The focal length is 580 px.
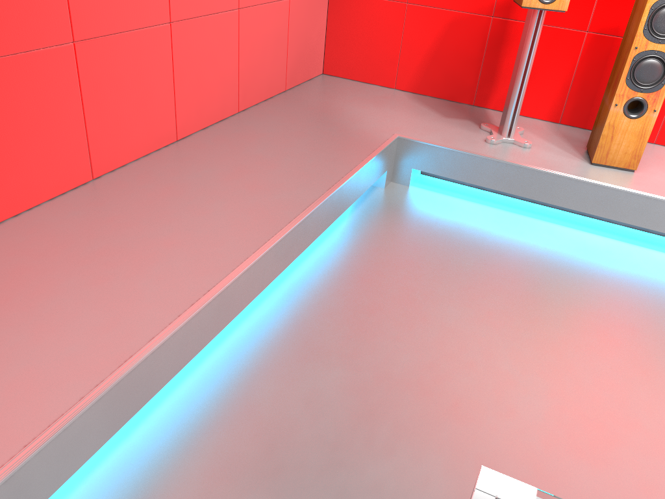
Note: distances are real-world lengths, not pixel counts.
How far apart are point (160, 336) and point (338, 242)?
1.11 metres

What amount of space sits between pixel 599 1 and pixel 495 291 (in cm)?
176

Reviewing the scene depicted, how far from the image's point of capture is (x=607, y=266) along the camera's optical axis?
245 centimetres

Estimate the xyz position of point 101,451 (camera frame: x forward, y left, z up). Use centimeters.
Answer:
(145, 58, -51)

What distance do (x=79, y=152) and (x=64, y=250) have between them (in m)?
0.48

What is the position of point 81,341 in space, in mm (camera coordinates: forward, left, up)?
(1420, 619, -227)

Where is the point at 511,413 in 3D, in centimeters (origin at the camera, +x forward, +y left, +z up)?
(168, -52, -48)

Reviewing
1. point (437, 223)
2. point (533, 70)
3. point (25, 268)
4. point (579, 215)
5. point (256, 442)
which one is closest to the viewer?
point (256, 442)

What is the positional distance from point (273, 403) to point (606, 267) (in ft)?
5.25

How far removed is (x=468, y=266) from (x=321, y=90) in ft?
5.26

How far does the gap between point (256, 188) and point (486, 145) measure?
126 cm

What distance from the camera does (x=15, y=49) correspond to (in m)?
1.73

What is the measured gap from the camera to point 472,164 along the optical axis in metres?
2.78

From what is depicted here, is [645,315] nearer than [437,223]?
Yes

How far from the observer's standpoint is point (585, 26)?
3010 millimetres

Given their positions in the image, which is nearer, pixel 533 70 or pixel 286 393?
pixel 286 393

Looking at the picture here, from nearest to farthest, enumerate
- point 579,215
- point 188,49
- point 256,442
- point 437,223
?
point 256,442 → point 188,49 → point 437,223 → point 579,215

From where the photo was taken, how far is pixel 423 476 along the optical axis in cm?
147

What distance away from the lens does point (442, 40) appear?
3345 millimetres

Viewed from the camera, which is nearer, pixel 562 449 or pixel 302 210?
pixel 562 449

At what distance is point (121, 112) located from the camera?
2.20m

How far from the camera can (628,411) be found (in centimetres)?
173

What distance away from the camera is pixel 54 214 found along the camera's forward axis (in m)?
1.93
